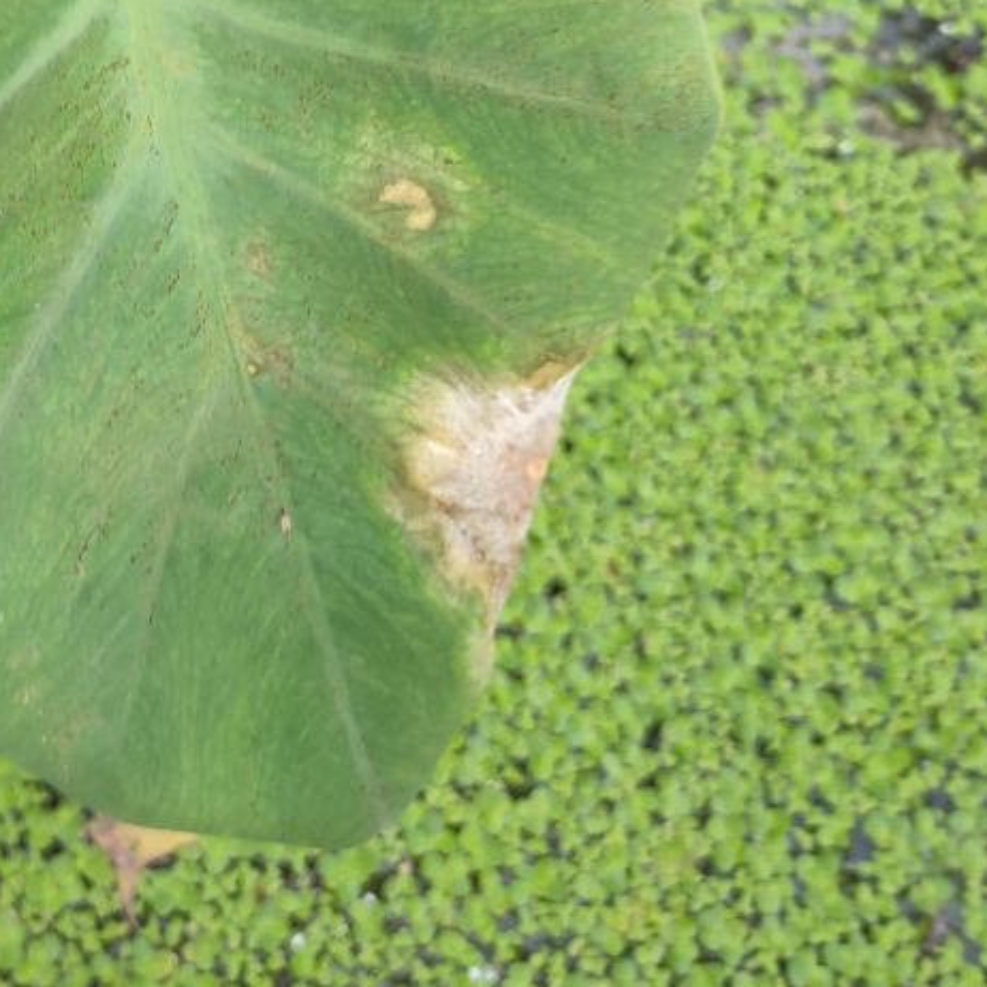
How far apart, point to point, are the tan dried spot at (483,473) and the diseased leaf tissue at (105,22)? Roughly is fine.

10 centimetres

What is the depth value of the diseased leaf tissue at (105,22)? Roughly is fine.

53 centimetres

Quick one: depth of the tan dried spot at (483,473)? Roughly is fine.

52 centimetres

